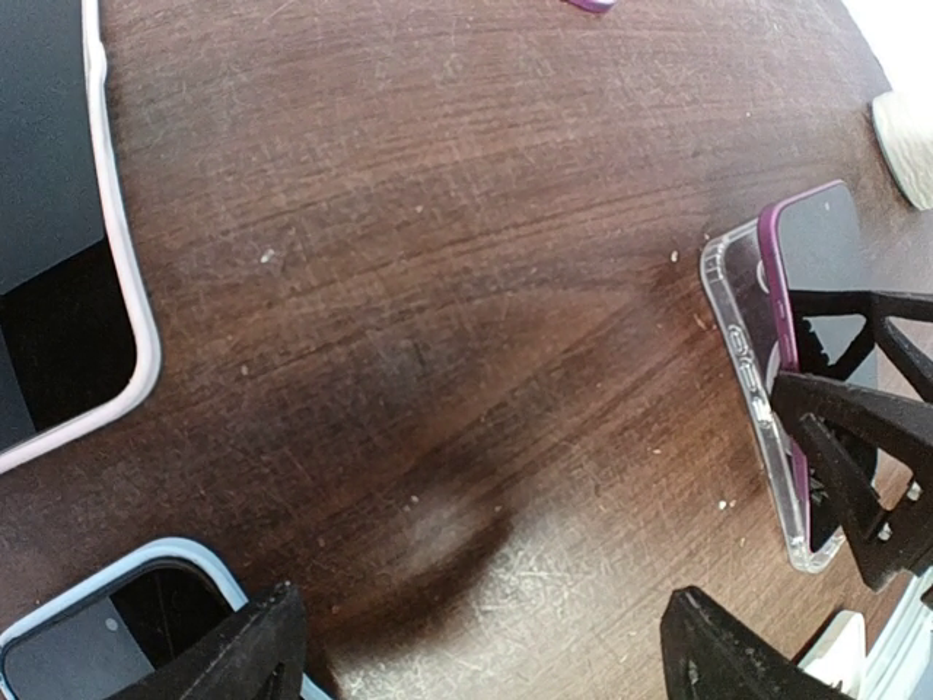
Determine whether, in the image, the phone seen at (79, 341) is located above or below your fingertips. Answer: The phone seen at (79, 341) appears above the fingertips in the image.
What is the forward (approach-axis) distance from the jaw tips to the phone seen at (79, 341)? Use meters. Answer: That'd be 0.015 meters.
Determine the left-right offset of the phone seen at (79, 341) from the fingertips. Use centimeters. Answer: It comes to 9.0 centimeters to the left.
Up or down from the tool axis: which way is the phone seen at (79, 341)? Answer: It's up.
